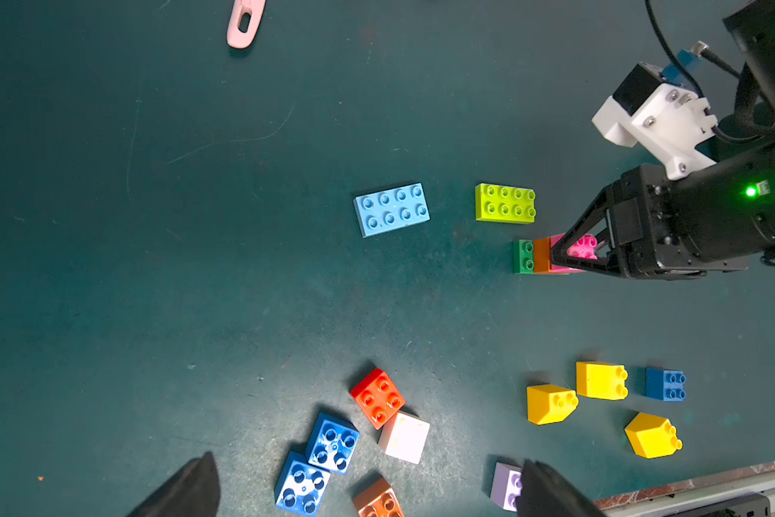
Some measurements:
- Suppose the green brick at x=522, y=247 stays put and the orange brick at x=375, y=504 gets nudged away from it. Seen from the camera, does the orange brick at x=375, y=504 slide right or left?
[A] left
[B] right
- [A] left
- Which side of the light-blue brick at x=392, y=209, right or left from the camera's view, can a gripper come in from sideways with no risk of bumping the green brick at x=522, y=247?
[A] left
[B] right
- [A] left
